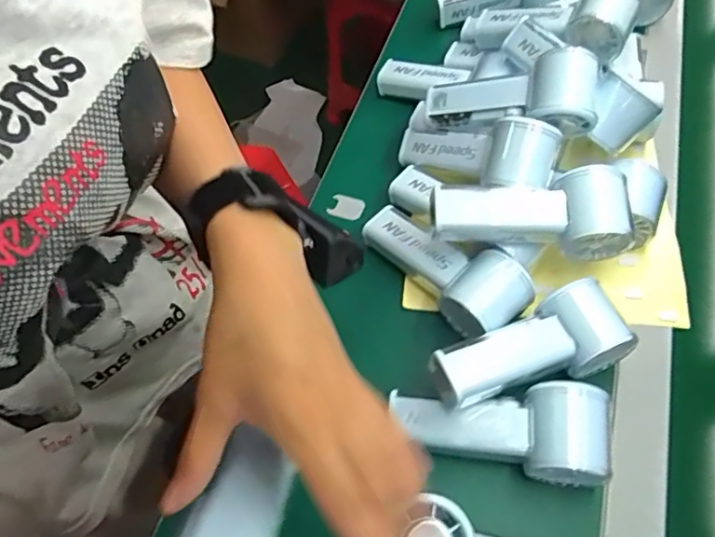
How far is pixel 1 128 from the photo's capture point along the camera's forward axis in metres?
0.19

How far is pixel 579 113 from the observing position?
1.407 feet

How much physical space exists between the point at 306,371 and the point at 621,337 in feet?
0.87

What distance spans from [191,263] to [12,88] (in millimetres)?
269

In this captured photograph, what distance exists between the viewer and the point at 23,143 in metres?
0.20

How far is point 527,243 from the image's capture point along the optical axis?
42.9 cm

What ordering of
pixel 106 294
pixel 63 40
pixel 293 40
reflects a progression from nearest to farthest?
pixel 63 40 → pixel 106 294 → pixel 293 40

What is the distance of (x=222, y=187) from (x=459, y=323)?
24.2 centimetres

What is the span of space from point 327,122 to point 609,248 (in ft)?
4.17

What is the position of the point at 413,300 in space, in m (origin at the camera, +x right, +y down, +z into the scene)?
(0.050, 0.028, 0.469)

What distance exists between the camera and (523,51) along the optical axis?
0.51 meters

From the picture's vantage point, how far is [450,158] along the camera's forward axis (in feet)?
1.61

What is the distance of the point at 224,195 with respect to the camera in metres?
0.27

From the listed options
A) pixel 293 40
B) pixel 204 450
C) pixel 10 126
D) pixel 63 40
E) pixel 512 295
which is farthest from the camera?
pixel 293 40

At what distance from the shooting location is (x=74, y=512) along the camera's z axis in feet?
1.39

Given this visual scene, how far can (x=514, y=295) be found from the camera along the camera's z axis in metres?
0.42

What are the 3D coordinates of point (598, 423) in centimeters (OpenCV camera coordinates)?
(16.1, 10.4, 35.3)

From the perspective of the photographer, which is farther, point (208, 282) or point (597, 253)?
point (208, 282)

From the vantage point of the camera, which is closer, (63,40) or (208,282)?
(63,40)

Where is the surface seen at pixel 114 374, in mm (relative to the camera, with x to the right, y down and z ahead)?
(-186, 81, 427)

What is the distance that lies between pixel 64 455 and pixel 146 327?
0.10 m

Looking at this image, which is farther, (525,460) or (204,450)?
(525,460)

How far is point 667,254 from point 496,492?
255mm
